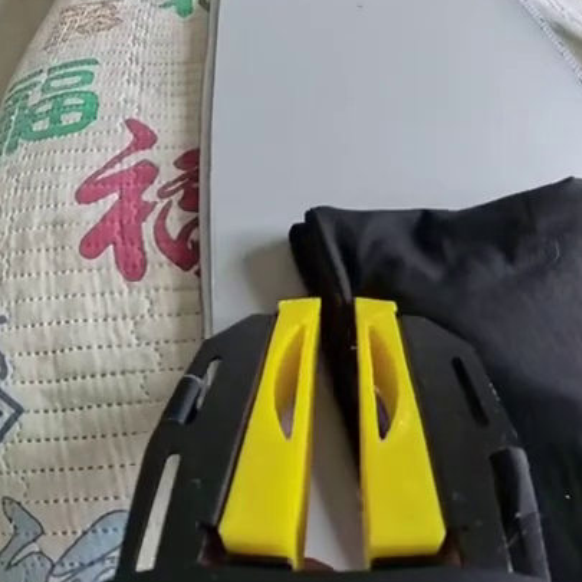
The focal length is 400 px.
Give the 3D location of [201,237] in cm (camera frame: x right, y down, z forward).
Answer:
(-4.8, -2.8, 21.4)

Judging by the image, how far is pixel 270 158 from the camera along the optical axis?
235 mm

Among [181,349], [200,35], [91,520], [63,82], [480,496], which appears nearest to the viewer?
[480,496]

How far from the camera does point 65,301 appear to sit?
189mm

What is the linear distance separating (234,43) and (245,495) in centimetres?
31.1

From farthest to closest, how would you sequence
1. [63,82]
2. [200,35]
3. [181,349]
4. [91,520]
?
[200,35], [63,82], [181,349], [91,520]

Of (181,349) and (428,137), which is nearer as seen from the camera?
(181,349)

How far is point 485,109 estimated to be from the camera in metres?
0.309

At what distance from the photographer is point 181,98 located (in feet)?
0.866

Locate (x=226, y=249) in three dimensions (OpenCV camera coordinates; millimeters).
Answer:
(-33, -21, 205)

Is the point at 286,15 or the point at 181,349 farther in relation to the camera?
the point at 286,15

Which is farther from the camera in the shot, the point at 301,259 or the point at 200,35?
the point at 200,35

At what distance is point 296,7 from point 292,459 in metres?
0.380

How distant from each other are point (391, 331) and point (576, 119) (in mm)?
442

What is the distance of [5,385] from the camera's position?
0.551ft

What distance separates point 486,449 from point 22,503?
0.189 m

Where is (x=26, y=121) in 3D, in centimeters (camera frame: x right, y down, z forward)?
(-19.1, -11.8, 23.9)

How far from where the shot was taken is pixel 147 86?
0.873 ft

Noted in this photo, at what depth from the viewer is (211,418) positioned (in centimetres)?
8.3

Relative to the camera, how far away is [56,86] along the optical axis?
0.253m

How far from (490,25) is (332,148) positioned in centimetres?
36.9

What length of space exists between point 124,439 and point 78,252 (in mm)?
100

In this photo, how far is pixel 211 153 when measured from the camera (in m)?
0.229
